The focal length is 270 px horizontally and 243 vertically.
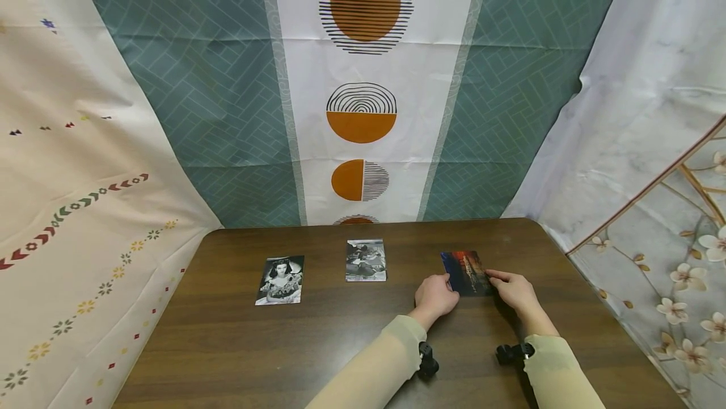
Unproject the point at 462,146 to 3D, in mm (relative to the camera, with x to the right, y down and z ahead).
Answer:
(232, -159, 651)

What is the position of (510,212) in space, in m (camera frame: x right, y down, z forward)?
(0.435, 0.023, 0.808)

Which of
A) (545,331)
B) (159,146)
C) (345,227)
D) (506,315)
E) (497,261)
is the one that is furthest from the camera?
(345,227)

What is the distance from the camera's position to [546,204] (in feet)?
2.530

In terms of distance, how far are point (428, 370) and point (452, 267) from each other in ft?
0.933

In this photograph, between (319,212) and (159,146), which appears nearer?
(159,146)

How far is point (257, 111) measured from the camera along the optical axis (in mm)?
542

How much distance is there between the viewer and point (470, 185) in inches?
29.07

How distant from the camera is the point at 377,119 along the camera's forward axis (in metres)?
0.592

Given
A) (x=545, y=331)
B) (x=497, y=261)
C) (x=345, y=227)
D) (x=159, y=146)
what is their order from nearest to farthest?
(x=545, y=331) < (x=159, y=146) < (x=497, y=261) < (x=345, y=227)

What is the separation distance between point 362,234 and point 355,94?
0.416 m

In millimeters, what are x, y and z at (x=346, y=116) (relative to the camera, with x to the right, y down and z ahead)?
(-44, -215, 587)

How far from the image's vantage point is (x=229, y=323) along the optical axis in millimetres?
576

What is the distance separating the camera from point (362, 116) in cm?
58.7

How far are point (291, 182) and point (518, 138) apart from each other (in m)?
0.575

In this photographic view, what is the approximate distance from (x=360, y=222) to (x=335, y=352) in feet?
1.286

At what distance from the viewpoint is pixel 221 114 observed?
51.6 centimetres

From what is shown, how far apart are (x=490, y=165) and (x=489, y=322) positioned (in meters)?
0.417

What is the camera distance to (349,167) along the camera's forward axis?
67.0 cm

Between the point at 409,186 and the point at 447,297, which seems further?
the point at 409,186

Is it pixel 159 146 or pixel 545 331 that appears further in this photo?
pixel 159 146

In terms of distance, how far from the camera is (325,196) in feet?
2.412

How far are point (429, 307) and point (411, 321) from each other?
52 mm
